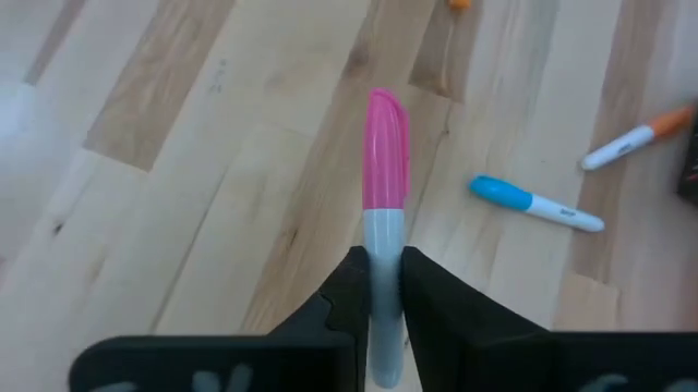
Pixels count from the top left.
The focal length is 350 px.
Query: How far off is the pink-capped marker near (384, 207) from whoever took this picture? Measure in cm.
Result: 10.5
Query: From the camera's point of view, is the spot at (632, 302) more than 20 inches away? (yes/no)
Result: no
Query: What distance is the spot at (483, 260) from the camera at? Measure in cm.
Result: 21.7
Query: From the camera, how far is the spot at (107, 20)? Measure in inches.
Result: 9.1
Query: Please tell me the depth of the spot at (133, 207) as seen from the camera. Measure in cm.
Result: 20.9
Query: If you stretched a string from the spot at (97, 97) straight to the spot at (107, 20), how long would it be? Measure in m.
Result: 0.055
